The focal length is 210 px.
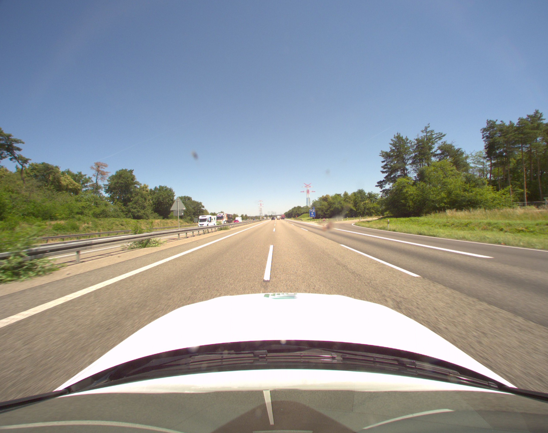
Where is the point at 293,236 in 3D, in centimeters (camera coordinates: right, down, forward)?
(117, 163, 1571)

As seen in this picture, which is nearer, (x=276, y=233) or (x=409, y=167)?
(x=276, y=233)

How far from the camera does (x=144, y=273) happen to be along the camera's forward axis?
5.65 m

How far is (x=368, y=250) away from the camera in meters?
8.97

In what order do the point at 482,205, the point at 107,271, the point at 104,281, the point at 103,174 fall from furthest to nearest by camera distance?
the point at 103,174 > the point at 482,205 > the point at 107,271 > the point at 104,281

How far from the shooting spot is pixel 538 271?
529 cm

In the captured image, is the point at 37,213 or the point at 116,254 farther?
the point at 37,213

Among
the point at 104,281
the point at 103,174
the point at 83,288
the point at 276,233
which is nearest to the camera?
the point at 83,288

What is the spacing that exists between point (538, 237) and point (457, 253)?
8831mm

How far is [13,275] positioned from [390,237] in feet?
55.2

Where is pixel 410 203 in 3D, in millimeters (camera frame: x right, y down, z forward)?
(24580, -2210, 38078)

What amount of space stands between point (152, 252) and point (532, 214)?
27708 mm

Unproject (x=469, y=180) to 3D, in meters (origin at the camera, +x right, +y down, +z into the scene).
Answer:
(29.02, -5.17, 31.07)

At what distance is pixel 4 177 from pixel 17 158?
122 ft

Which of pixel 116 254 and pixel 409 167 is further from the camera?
pixel 409 167

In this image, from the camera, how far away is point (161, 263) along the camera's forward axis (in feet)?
22.9

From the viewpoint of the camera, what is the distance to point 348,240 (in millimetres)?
13020

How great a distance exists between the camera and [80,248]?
7.44 metres

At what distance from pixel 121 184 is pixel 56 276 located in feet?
254

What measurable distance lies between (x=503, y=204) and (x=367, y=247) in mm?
35610

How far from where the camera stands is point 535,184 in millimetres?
40743

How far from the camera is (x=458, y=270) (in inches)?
215

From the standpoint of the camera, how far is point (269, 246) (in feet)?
34.6
